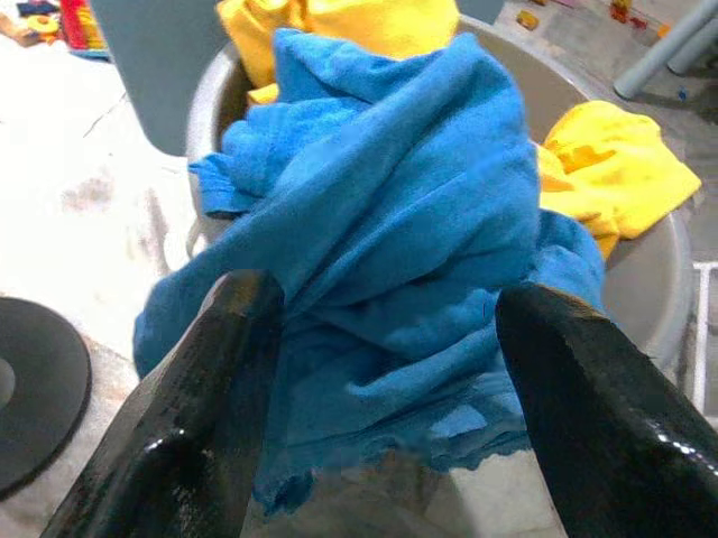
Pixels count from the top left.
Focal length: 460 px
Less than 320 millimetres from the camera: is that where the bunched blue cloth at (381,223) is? yes
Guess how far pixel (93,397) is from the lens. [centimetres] ~70.6 centimetres
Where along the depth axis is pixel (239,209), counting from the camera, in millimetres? ~210 millimetres
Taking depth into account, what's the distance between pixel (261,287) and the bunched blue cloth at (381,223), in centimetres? ~7.2 centimetres
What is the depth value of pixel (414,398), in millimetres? ~170 millimetres
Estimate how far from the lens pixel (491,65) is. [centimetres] ~17.3 centimetres
